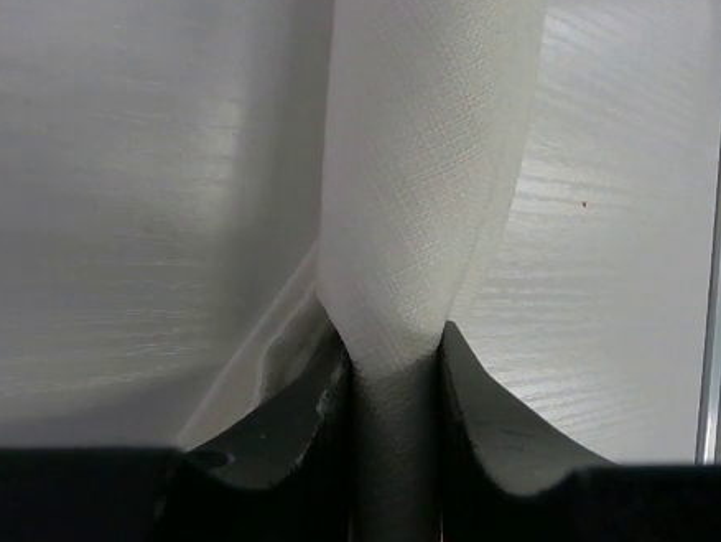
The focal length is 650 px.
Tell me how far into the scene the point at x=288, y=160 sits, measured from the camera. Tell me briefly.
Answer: In camera coordinates, the point at x=288, y=160 has a depth of 141 mm.
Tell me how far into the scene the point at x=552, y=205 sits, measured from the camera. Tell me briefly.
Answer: In camera coordinates, the point at x=552, y=205 has a depth of 196 mm.
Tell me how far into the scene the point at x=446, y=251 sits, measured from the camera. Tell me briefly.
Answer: In camera coordinates, the point at x=446, y=251 has a depth of 125 mm.
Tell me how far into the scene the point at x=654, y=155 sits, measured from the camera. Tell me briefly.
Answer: In camera coordinates, the point at x=654, y=155 has a depth of 229 mm.
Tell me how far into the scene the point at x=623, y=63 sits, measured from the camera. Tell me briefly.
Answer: In camera coordinates, the point at x=623, y=63 has a depth of 214 mm.
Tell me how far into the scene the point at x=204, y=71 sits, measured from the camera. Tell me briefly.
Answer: In camera coordinates, the point at x=204, y=71 has a depth of 129 mm.
